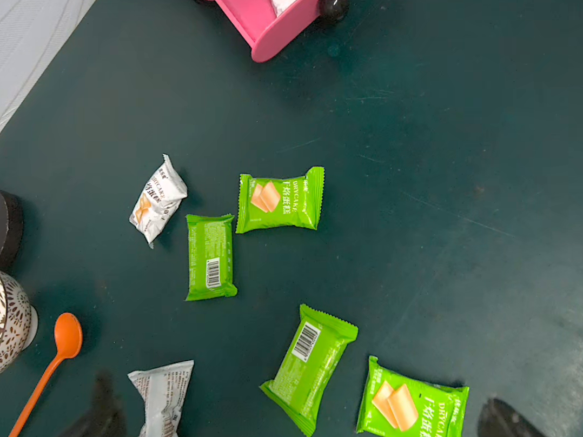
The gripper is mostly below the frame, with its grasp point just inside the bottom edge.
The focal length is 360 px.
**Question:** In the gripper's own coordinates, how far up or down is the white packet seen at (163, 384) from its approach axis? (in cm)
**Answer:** down 17.6 centimeters

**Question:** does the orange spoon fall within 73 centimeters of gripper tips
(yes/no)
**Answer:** yes

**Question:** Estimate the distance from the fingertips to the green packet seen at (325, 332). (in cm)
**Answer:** about 20.1 centimeters

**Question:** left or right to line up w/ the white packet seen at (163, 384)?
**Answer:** left

